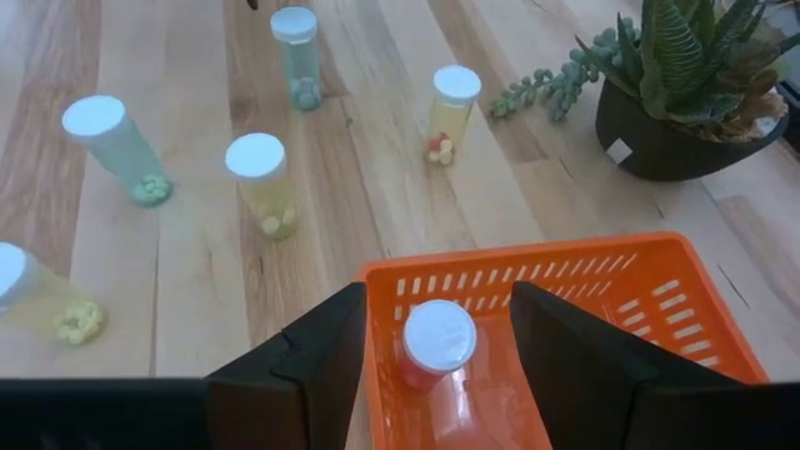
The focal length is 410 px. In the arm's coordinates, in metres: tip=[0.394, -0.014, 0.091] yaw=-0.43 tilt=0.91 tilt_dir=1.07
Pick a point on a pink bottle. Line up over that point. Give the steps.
Pink bottle: pixel (440, 333)
Where the gripper would land: (419, 339)
Offset right in the picture ≈ 0.008 m
Offset up in the picture ≈ 0.002 m
Picture right, in the arm's axes = (cos(yaw), sin(yaw)) = (cos(-0.43), sin(-0.43)) = (0.909, -0.417)
Picture up, in the arm's axes = (-sin(yaw), cos(yaw)) = (0.417, 0.909)
Move = offset right × picture right + offset up × picture up = 0.008 × (0.909, -0.417) + 0.002 × (0.417, 0.909) = (0.008, -0.002) m
New position = tip + move = (0.394, -0.014) + (0.008, -0.002) = (0.402, -0.016) m
Distance to move = √(0.008² + (-0.002)²) = 0.008 m
Lined up to begin with (within 0.02 m)? 0.008 < 0.02, so yes
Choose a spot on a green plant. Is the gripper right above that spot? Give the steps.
Green plant: pixel (665, 64)
Where the gripper would land: (419, 339)
Offset right in the picture ≈ 0.127 m
Offset up in the picture ≈ 0.138 m
Picture right, in the arm's axes = (cos(yaw), sin(yaw)) = (cos(-0.43), sin(-0.43)) = (0.909, -0.417)
Picture up, in the arm's axes = (-sin(yaw), cos(yaw)) = (0.417, 0.909)
Move = offset right × picture right + offset up × picture up = 0.127 × (0.909, -0.417) + 0.138 × (0.417, 0.909) = (0.173, 0.072) m
New position = tip + move = (0.394, -0.014) + (0.173, 0.072) = (0.567, 0.058) m
Distance to move = √(0.173² + 0.072²) = 0.187 m
Lined up (within 0.02 m)? 0.187 ≥ 0.02, so no
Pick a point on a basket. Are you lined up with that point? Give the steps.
Basket: pixel (631, 276)
Where the gripper would land: (419, 339)
Offset right in the picture ≈ 0.113 m
Offset up in the picture ≈ 0.043 m
Picture right, in the arm's axes = (cos(yaw), sin(yaw)) = (cos(-0.43), sin(-0.43)) = (0.909, -0.417)
Picture up, in the arm's axes = (-sin(yaw), cos(yaw)) = (0.417, 0.909)
Move = offset right × picture right + offset up × picture up = 0.113 × (0.909, -0.417) + 0.043 × (0.417, 0.909) = (0.121, -0.008) m
New position = tip + move = (0.394, -0.014) + (0.121, -0.008) = (0.515, -0.022) m
Distance to move = √(0.121² + (-0.008)²) = 0.121 m
Lined up (within 0.02 m)? 0.121 ≥ 0.02, so no
